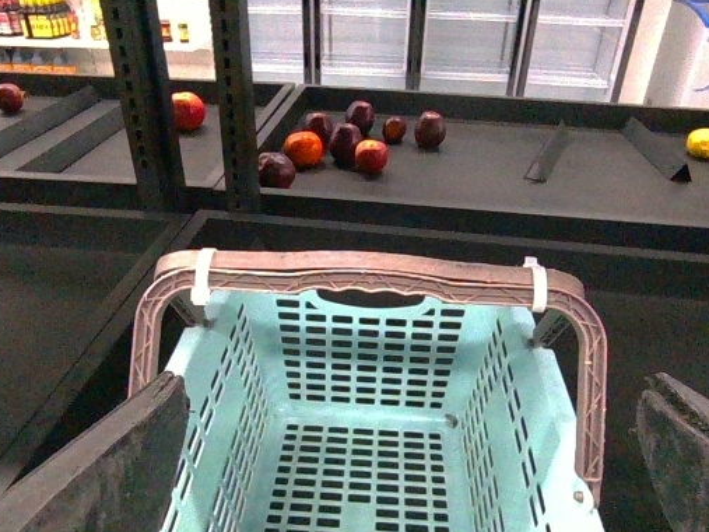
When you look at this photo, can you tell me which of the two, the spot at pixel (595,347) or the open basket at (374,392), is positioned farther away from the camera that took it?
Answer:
the open basket at (374,392)
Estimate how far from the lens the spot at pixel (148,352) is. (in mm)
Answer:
342 mm
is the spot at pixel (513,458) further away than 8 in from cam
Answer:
yes
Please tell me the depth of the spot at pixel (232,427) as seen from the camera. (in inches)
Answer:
19.7 in
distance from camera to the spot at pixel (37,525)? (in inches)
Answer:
2.5 in
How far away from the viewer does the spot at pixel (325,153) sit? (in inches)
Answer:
53.1 in
